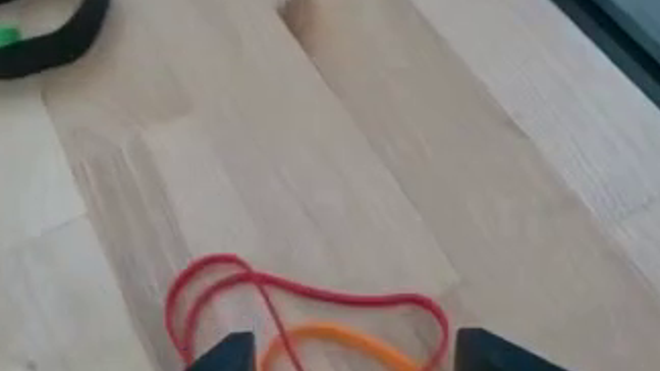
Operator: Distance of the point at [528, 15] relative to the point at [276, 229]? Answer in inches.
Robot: About 4.9in apart.
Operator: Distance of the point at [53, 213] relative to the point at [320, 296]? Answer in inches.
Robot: About 3.7in apart.
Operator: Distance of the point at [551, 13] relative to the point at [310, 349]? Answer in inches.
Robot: About 6.0in apart.
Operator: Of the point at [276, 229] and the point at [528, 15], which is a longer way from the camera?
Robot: The point at [528, 15], it's more distant.
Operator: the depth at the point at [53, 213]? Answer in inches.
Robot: Looks like 8.4in.
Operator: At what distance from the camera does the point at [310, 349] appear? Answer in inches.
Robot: The camera is 7.3in from the point at [310, 349].
